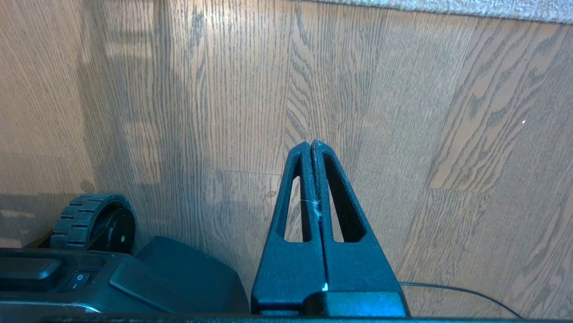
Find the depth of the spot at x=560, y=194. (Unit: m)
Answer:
0.50
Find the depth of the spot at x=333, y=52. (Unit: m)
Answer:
0.41
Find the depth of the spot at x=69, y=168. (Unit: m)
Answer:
0.51
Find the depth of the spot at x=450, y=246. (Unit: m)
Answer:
0.55
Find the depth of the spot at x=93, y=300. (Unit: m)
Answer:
0.30
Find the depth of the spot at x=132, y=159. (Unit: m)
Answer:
0.50
